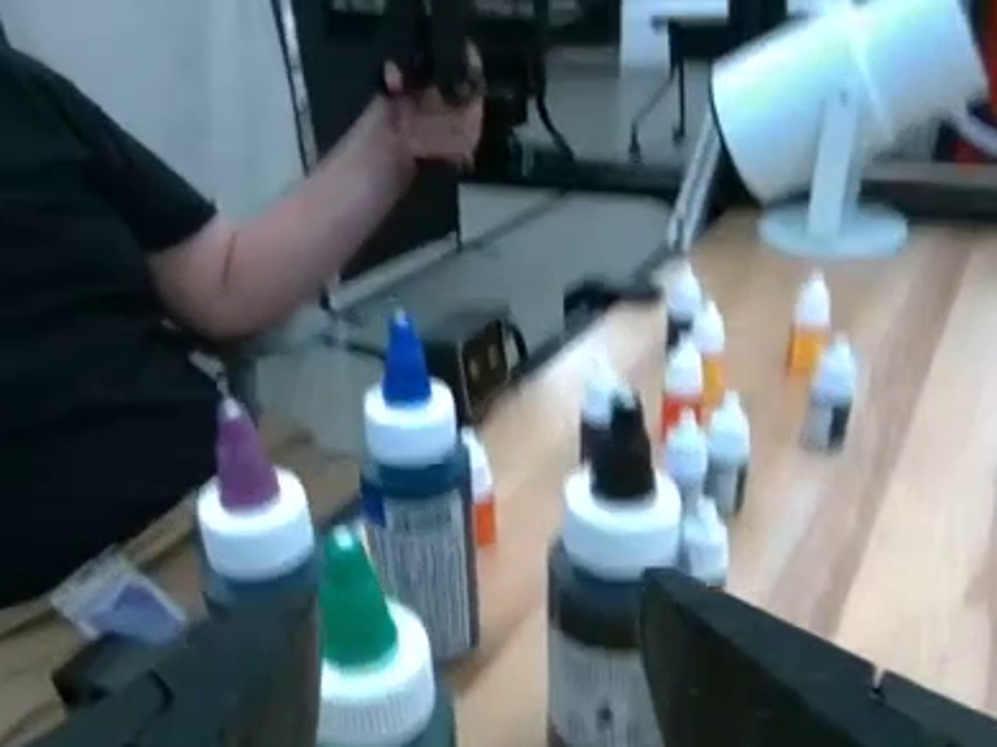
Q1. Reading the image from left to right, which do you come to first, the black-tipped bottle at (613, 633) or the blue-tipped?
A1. the blue-tipped

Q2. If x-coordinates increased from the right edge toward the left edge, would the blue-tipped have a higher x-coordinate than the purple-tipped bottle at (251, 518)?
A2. no

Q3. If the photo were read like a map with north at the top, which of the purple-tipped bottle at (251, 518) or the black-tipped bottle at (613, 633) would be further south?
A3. the black-tipped bottle

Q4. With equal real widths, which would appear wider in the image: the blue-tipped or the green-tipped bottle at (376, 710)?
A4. the green-tipped bottle

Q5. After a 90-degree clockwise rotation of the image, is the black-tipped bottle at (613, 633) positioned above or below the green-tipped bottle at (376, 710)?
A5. below

